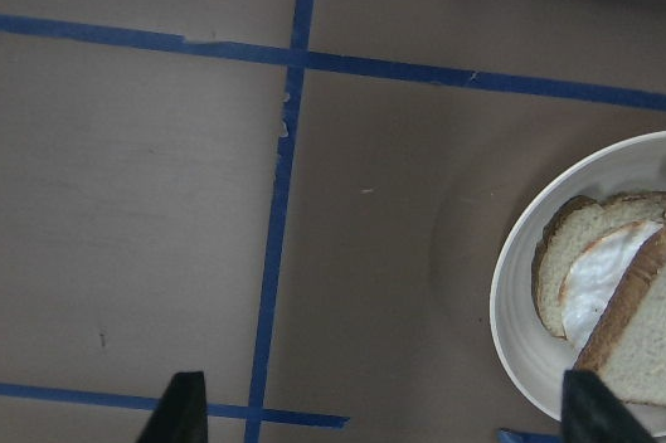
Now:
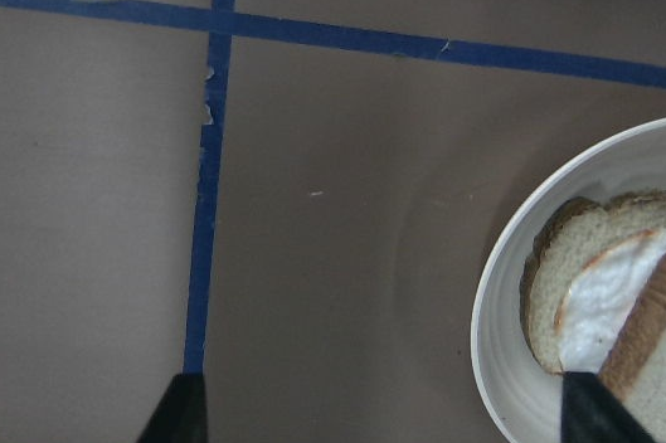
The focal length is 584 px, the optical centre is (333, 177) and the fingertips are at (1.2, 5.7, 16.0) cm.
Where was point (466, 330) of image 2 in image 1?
[486, 301]
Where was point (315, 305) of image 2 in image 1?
[364, 278]
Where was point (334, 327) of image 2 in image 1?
[379, 297]
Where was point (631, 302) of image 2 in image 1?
[619, 278]
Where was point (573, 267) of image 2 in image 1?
[574, 251]
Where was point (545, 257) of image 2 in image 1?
[552, 243]
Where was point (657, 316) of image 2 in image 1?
[639, 287]
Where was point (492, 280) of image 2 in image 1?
[508, 261]
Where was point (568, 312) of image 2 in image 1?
[570, 287]
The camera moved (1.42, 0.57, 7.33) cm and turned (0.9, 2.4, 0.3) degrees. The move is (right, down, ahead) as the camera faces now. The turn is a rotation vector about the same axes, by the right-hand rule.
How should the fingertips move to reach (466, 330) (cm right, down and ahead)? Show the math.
In image 1: (486, 301)
Lens distortion: small
With the camera's turn undone = (486, 301) rotated by (-0.9, -2.4, -0.3) degrees = (461, 309)
Disparity in y = 309 − 330 = -21 px
Pixels from centre = 309 − 177 = 132 px
Depth = (focal length × move down − pixels from centre × move ahead) / disparity = (584 × 0.57 − 132 × 7.33) / (-21) = (332.88 − 967.56) / (-21) = -634.68 / (-21) = 30.2 cm
Right of the camera = (x − centre x) × depth / focal length = (466 − 333) × 30.2 / 584 = 6.9 cm
Down from the camera = (y − centre y) × depth / focal length = (330 − 177) × 30.2 / 584 = 7.9 cm
Offset = (right, down, depth) − fingertips = (6.9, 7.9, 30.2) − (1.2, 5.7, 16.0) = (5.7, 2.2, 14.2) cm
Between the fingers? no
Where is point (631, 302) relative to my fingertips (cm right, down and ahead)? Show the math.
In image 1: (619, 278)
Lens distortion: small
With the camera's turn undone = (619, 278) rotated by (-0.9, -2.4, -0.3) degrees = (591, 284)
Disparity in x = 591 − 631 = -40 px
Pixels from centre = 591 − 333 = 258 px
Depth = (focal length × move right − pixels from centre × move ahead) / disparity = (584 × 1.42 − 258 × 7.33) / (-40) = (829.28 − 1891.14) / (-40) = -1061.86 / (-40) = 26.5 cm
Right of the camera = (x − centre x) × depth / focal length = (631 − 333) × 26.5 / 584 = 13.5 cm
Down from the camera = (y − centre y) × depth / focal length = (302 − 177) × 26.5 / 584 = 5.7 cm
Offset = (right, down, depth) − fingertips = (13.5, 5.7, 26.5) − (1.2, 5.7, 16.0) = (12.3, 0.0, 10.5) cm
Between the fingers? no
